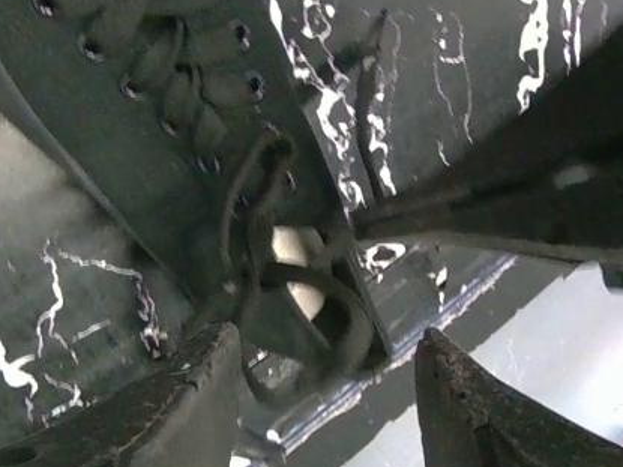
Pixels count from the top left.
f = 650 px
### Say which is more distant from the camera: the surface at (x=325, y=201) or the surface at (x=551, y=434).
the surface at (x=325, y=201)

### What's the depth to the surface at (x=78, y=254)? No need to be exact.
approx. 252 mm

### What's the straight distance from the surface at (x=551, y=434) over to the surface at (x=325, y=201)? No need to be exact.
approx. 155 mm

